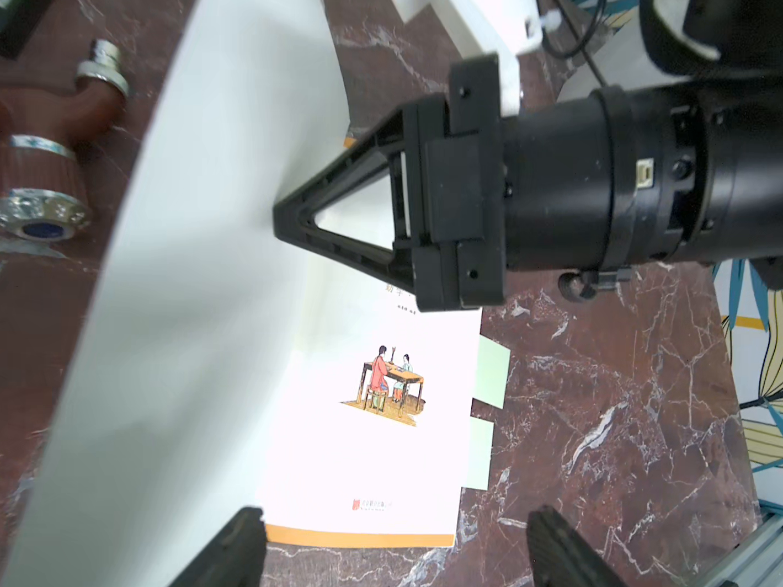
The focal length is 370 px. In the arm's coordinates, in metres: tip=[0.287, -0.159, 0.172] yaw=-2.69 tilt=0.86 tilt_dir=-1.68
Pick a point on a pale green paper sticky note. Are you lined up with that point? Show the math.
Pale green paper sticky note: at (493, 355)
Spot straight below the gripper: (260, 451)
Gap right in the picture ≈ 0.196 m
Gap up in the picture ≈ 0.065 m
Picture right, in the arm's axes = (cos(yaw), sin(yaw)) = (cos(-2.69), sin(-2.69)) = (-0.900, -0.436)
Picture up, in the arm's axes = (-sin(yaw), cos(yaw)) = (0.436, -0.900)
Move = gap right * picture right + gap up * picture up = 0.196 * (-0.900, -0.436) + 0.065 * (0.436, -0.900) = (-0.148, -0.144) m
New position = tip + move = (0.287, -0.159) + (-0.148, -0.144) = (0.139, -0.303) m
Distance to move = sqrt((-0.148)^2 + (-0.144)^2) = 0.206 m
Lined up (within 0.02 m)? 0.206 >= 0.02, so no
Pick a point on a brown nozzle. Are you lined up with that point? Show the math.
Brown nozzle: at (33, 180)
Spot straight below the gripper: (260, 451)
Gap right in the picture ≈ -0.114 m
Gap up in the picture ≈ 0.118 m
Picture right, in the arm's axes = (cos(yaw), sin(yaw)) = (cos(-2.69), sin(-2.69)) = (-0.900, -0.436)
Picture up, in the arm's axes = (-sin(yaw), cos(yaw)) = (0.436, -0.900)
Move = gap right * picture right + gap up * picture up = -0.114 * (-0.900, -0.436) + 0.118 * (0.436, -0.900) = (0.154, -0.056) m
New position = tip + move = (0.287, -0.159) + (0.154, -0.056) = (0.441, -0.215) m
Distance to move = sqrt(0.154^2 + (-0.056)^2) = 0.164 m
Lined up (within 0.02 m)? 0.164 >= 0.02, so no
